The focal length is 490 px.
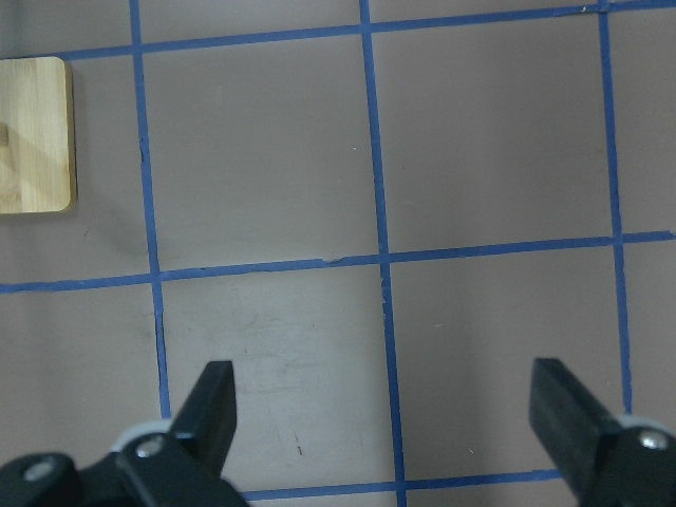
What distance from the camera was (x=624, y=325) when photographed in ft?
1.65

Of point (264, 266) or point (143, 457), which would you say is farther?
point (264, 266)

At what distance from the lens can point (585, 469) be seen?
10.9 centimetres

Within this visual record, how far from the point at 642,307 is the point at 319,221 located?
0.34 metres

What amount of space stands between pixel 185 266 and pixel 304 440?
219 mm

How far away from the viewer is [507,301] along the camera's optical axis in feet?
1.66

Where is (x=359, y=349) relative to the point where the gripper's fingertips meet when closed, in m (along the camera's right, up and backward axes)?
(0.002, -0.062, -0.350)

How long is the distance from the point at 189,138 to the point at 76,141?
0.388ft

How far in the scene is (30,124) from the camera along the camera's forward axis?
50.4cm

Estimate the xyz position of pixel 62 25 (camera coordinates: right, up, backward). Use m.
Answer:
(-0.294, 0.234, -0.509)

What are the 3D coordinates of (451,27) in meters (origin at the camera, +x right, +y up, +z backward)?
(0.107, 0.228, -0.503)

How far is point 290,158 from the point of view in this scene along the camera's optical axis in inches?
20.00

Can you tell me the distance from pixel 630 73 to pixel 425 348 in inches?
13.72

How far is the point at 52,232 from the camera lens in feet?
1.68

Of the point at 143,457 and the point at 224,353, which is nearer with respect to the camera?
the point at 143,457

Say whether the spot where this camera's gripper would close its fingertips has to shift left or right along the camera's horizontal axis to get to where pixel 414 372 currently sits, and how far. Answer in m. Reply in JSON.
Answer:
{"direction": "right", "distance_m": 0.059}

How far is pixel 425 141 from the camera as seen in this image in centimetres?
50.5

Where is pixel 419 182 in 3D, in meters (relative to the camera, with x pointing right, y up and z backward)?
(0.075, 0.071, -0.506)

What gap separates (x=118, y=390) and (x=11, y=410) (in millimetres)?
118

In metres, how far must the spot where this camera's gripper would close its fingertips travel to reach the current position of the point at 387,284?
0.35

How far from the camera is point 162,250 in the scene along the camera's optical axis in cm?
51.2

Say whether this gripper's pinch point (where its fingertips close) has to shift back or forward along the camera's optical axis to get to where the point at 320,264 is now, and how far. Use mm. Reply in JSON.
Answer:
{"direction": "forward", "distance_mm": 350}

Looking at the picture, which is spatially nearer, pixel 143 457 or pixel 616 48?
pixel 143 457

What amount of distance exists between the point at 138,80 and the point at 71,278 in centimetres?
21.7

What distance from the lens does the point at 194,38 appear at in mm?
507
